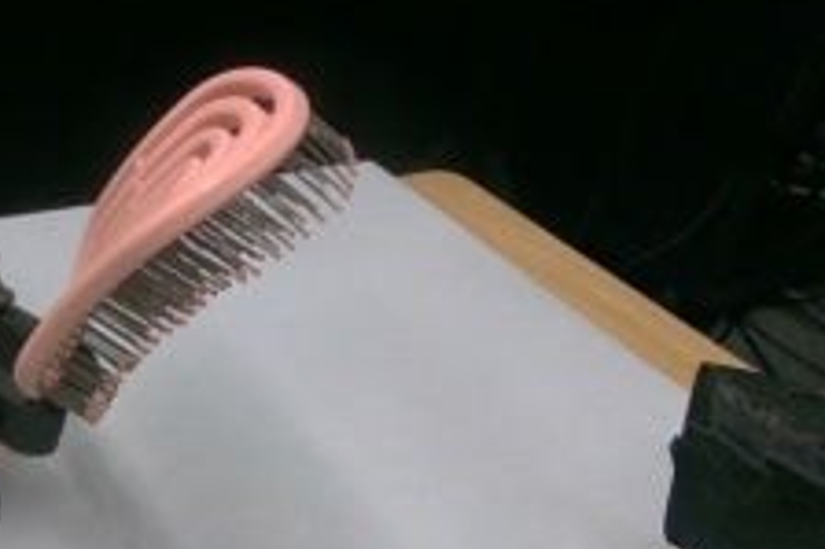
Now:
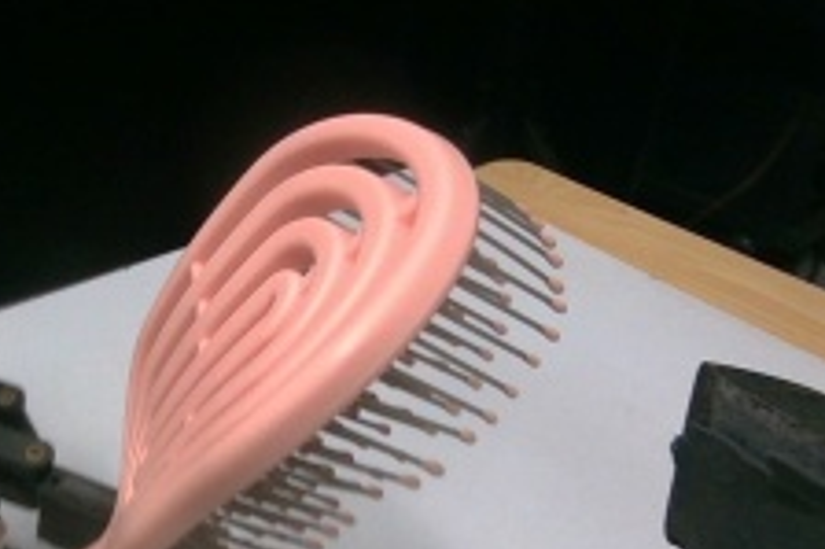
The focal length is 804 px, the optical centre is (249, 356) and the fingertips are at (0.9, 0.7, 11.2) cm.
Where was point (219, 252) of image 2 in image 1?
[156, 150]
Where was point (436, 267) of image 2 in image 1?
[267, 152]
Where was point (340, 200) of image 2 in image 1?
[235, 120]
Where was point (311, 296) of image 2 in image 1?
[201, 168]
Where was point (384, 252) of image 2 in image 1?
[244, 144]
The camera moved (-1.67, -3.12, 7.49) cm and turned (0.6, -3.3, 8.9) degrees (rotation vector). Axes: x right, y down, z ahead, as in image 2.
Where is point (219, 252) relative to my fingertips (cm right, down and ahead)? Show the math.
Match in image 1: (156, 150)
Lens distortion: small
Corrected for the turn = (156, 150) rotated by (-0.6, 3.3, -8.9) degrees = (173, 173)
Parallax in y = 173 - 252 = -79 px
Pixels from centre = 173 - 356 = -183 px
Depth = (focal length * move down - pixels from centre * move ahead) / parallax = (804 * (-3.12) - (-183) * 7.49) / (-79) = (-2508.48 - (-1370.67)) / (-79) = -1137.81 / (-79) = 14.4 cm
Right of the camera = (x - centre x) * depth / focal length = (219 - 249) * 14.4 / 804 = -0.5 cm
Down from the camera = (y - centre y) * depth / focal length = (252 - 356) * 14.4 / 804 = -1.9 cm
Offset = (right, down, depth) - fingertips = (-0.5, -1.9, 14.4) - (0.9, 0.7, 11.2) = (-1.4, -2.6, 3.2) cm
Between the fingers? no
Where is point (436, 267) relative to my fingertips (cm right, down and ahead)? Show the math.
Match in image 1: (267, 152)
Lens distortion: small
Corrected for the turn = (267, 152) rotated by (-0.6, 3.3, -8.9) degrees = (282, 157)
Parallax in x = 282 - 436 = -154 px
Pixels from centre = 282 - 249 = 33 px
Depth = (focal length * move right - pixels from centre * move ahead) / parallax = (804 * (-1.67) - 33 * 7.49) / (-154) = (-1342.68 - 247.17) / (-154) = -1589.85 / (-154) = 10.3 cm
Right of the camera = (x - centre x) * depth / focal length = (436 - 249) * 10.3 / 804 = 2.4 cm
Down from the camera = (y - centre y) * depth / focal length = (267 - 356) * 10.3 / 804 = -1.1 cm
Offset = (right, down, depth) - fingertips = (2.4, -1.1, 10.3) - (0.9, 0.7, 11.2) = (1.5, -1.8, -0.9) cm
Between the fingers? no
